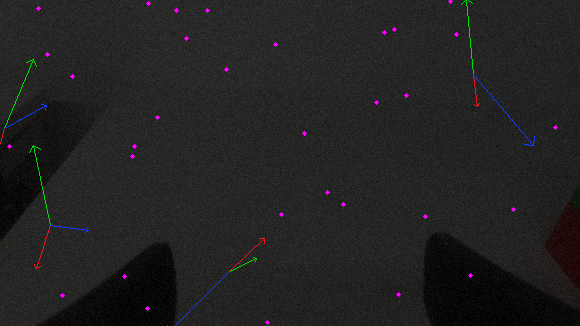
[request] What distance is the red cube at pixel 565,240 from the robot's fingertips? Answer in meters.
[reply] about 0.308 m
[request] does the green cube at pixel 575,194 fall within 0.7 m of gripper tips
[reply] yes
